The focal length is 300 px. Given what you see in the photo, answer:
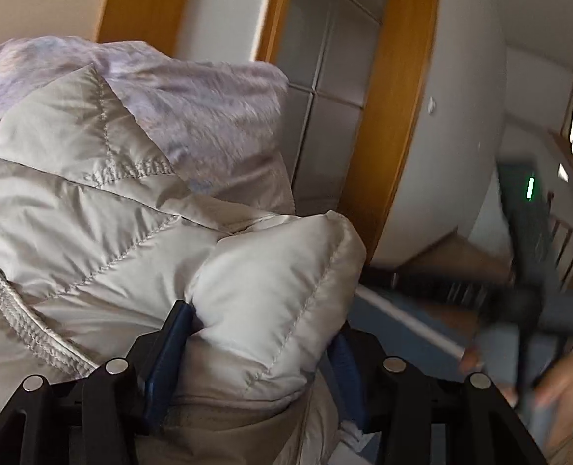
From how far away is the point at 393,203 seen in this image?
1510 millimetres

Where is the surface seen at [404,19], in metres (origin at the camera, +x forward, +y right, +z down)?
(1.169, 0.626, -1.069)

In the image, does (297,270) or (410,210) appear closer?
(297,270)

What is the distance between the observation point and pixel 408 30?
1178 millimetres

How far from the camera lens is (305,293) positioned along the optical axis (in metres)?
0.095

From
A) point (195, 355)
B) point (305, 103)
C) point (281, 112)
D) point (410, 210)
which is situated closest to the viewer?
point (195, 355)

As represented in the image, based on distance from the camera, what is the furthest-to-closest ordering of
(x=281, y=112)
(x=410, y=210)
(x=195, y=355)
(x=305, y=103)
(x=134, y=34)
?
(x=410, y=210)
(x=305, y=103)
(x=281, y=112)
(x=134, y=34)
(x=195, y=355)

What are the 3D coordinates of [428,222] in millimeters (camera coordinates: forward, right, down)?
(2182, 1115, -77)

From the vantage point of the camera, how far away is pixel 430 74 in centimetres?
124.7

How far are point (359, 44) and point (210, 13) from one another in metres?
1.023

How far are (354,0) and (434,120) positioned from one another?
2.617 feet

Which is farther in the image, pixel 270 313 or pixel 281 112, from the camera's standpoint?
pixel 281 112

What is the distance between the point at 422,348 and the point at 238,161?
0.417 m

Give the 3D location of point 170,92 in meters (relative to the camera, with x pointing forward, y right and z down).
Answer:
(0.400, -0.173, -0.214)

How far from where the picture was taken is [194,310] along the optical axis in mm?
107

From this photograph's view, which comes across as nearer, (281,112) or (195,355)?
(195,355)

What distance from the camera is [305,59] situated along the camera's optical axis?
41.84 inches

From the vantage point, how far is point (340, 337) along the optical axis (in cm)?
9.7

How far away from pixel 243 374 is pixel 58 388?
5.8 centimetres

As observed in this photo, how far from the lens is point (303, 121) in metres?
1.218

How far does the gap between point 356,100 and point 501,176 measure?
1.424m

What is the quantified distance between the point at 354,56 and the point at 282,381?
1.501 metres

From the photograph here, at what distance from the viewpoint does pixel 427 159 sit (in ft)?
5.373
